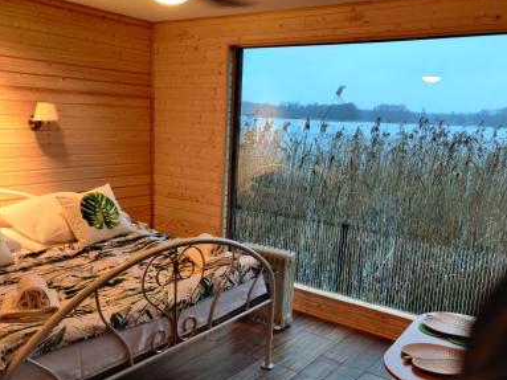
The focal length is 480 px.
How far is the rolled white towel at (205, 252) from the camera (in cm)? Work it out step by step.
Opposite edges: (186, 256), (217, 237)
Real size ~ 22.6 cm
Size in pixels = sqrt((217 - 186)**2 + (256 - 237)**2) = 36 px
Depth = focal length * real size / size in pixels = 480 * 22.6 / 36 = 301.3 cm
